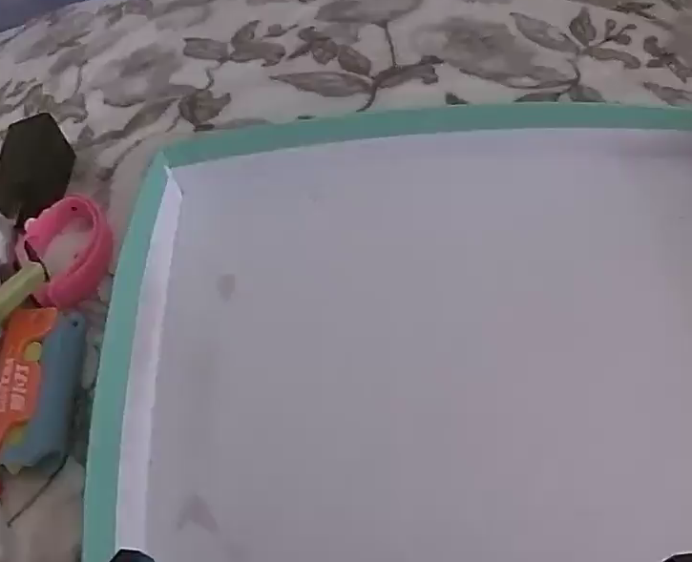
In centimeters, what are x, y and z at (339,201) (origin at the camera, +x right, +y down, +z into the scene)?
(-0.3, -3.6, 26.4)

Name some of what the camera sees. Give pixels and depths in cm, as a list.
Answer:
- teal-rimmed tray [124,284]: 22.4 cm

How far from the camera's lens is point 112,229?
0.282 meters

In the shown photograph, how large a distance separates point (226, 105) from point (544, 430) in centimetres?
24.5

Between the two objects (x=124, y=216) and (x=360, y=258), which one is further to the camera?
(x=124, y=216)

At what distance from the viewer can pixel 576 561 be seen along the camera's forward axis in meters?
0.165

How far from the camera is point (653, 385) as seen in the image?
19.6 centimetres

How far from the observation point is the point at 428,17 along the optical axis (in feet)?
1.170

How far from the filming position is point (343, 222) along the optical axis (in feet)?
0.844

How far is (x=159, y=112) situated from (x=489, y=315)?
232 mm

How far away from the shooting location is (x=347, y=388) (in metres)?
0.212

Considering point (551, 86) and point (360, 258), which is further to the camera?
point (551, 86)

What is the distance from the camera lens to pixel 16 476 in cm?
21.3

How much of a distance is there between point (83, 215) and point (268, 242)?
11.2cm

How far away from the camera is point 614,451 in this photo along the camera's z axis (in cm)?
18.4

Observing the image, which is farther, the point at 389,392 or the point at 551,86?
the point at 551,86

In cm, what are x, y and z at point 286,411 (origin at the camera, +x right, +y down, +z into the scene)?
(-2.2, 4.7, 21.1)
